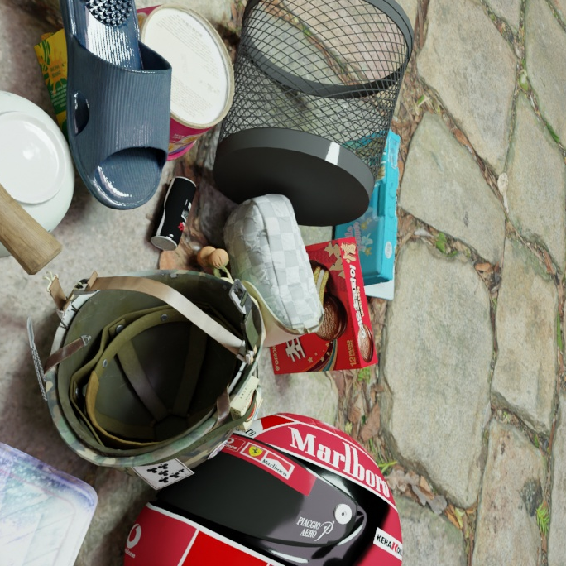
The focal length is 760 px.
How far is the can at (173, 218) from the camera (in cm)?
84.9
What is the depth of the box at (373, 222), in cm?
111.6
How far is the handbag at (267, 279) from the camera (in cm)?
88.0
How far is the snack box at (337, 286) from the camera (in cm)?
93.2
